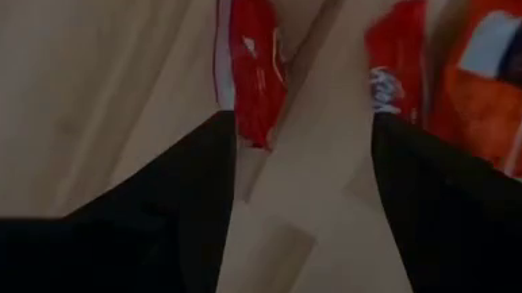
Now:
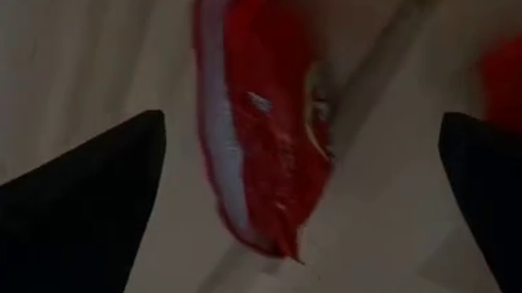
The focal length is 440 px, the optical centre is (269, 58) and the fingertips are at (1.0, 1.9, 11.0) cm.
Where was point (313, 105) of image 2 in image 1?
[277, 50]
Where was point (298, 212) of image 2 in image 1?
[268, 120]
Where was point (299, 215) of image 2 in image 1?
[269, 121]
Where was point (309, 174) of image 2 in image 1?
[273, 94]
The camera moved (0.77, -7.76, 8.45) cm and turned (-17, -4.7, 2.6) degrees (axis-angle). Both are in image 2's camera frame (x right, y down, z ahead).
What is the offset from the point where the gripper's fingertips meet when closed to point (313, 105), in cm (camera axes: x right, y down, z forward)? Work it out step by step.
Same point in image 1: (277, 50)
Lens distortion: small
Without the rotation = (277, 50) rotated by (17, 4.7, -2.6) degrees = (311, -87)
Disparity in y = -87 - 105 = -192 px
Pixels from centre = -87 - 58 = -145 px
Depth = (focal length × move down - pixels from centre × move ahead) / disparity = (440 × (-7.76) - (-145) × 8.45) / (-192) = (-3414.4 - (-1225.25)) / (-192) = -2189.15 / (-192) = 11.4 cm
Right of the camera = (x - centre x) × depth / focal length = (313 - 269) × 11.4 / 440 = 1.1 cm
Down from the camera = (y - centre y) × depth / focal length = (105 - 58) × 11.4 / 440 = 1.2 cm
Offset = (right, down, depth) - fingertips = (1.1, 1.2, 11.4) - (1.0, 1.9, 11.0) = (0.1, -0.7, 0.4) cm
Between the fingers? maybe
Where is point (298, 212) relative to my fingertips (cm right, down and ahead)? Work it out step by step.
Same point in image 1: (268, 120)
Lens distortion: small
Without the rotation = (268, 120) rotated by (17, 4.7, -2.6) degrees = (304, -12)
Disparity in y = -12 - 212 = -224 px
Pixels from centre = -12 - 58 = -70 px
Depth = (focal length × move down - pixels from centre × move ahead) / disparity = (440 × (-7.76) - (-70) × 8.45) / (-224) = (-3414.4 - (-591.5)) / (-224) = -2822.9 / (-224) = 12.6 cm
Right of the camera = (x - centre x) × depth / focal length = (298 - 269) × 12.6 / 440 = 0.8 cm
Down from the camera = (y - centre y) × depth / focal length = (212 - 58) × 12.6 / 440 = 4.4 cm
Offset = (right, down, depth) - fingertips = (0.8, 4.4, 12.6) - (1.0, 1.9, 11.0) = (-0.2, 2.5, 1.6) cm
Between the fingers? no
